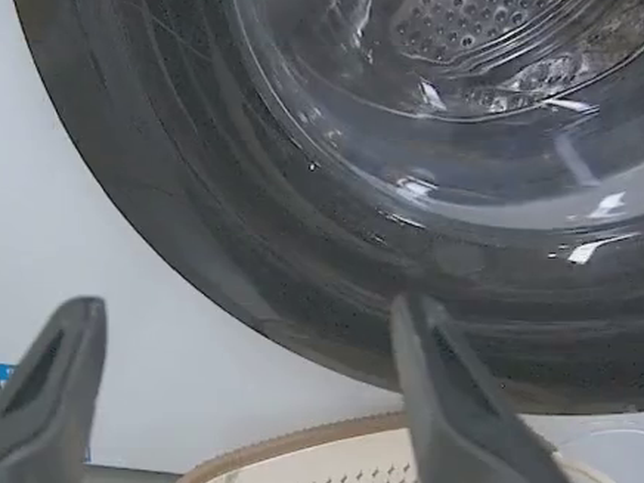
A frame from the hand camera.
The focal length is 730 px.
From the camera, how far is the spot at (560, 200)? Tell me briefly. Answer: Around 45.4 cm.
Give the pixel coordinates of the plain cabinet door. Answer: I can't see the plain cabinet door here.
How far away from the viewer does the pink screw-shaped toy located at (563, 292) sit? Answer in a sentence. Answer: This image doesn't seem to have a pink screw-shaped toy in it.
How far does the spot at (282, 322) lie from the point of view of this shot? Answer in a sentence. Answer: Its depth is about 43.2 cm.
